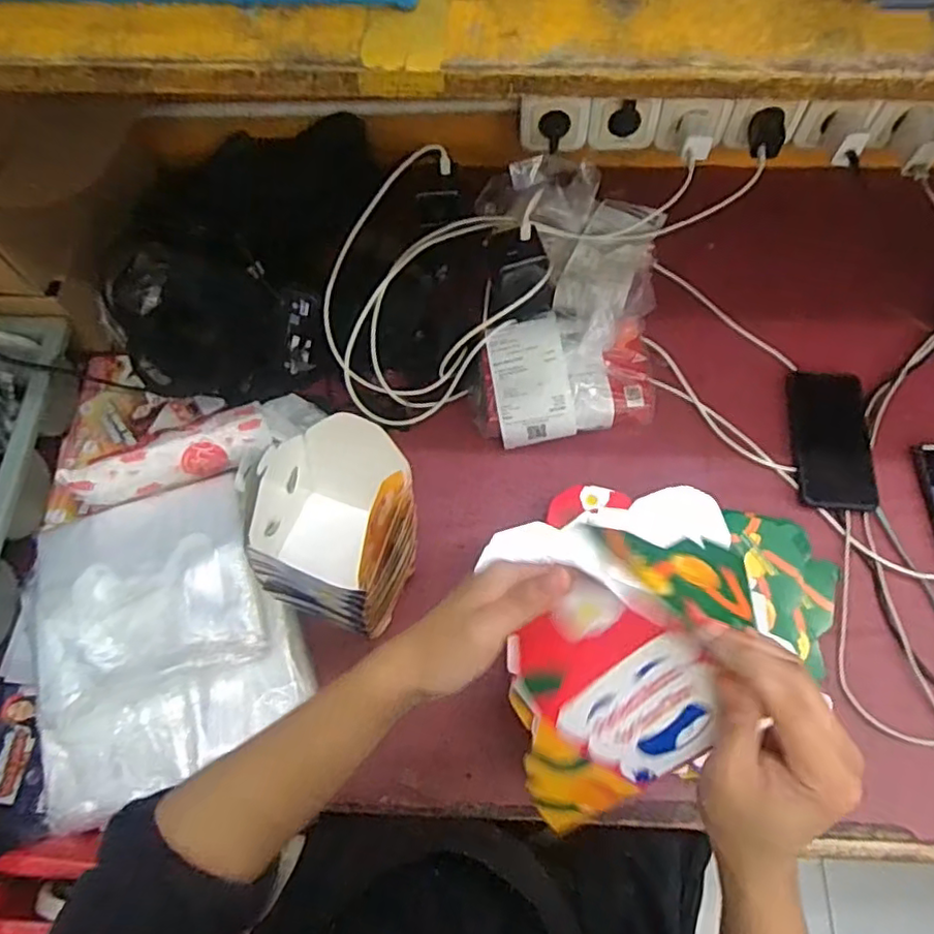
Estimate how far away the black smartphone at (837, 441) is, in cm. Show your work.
Edges: (819, 373), (840, 512)
Real span across the line of sight ≈ 15.3 cm
Span in the image = √((840 − 819)² + (512 − 373)²) = 141 px
Focal length ≈ 640 px
Distance = focal length × real span / span in the image = 640 × 15.3 / 141 = 69.4 cm
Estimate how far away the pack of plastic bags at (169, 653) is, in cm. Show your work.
Edges: (38, 730), (305, 642)
Real span across the line of sight ≈ 27.1 cm
Span in the image = √((305 − 38)² + (730 − 642)²) = 281 px
Distance = focal length × real span / span in the image = 640 × 27.1 / 281 = 61.7 cm
